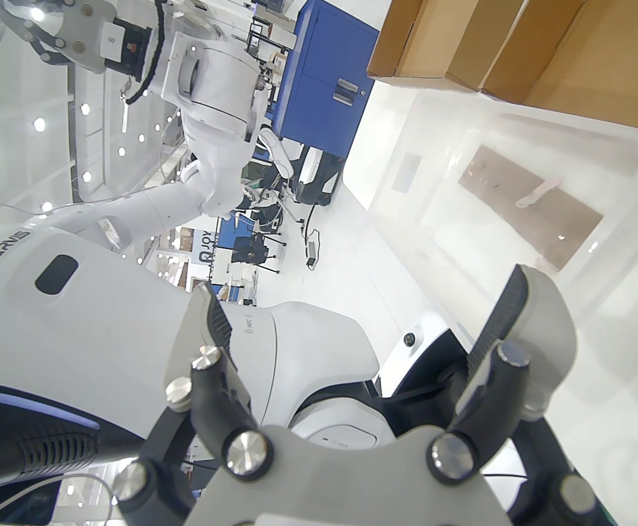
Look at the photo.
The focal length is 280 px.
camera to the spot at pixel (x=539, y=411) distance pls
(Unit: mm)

66 millimetres

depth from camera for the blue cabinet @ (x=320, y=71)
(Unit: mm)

1264 millimetres

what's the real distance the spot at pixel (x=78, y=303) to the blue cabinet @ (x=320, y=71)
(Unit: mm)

1363 millimetres

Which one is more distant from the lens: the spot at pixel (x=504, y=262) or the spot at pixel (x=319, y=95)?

the spot at pixel (x=319, y=95)

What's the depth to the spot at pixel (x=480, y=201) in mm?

348 millimetres

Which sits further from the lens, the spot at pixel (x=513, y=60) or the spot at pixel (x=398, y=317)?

the spot at pixel (x=398, y=317)

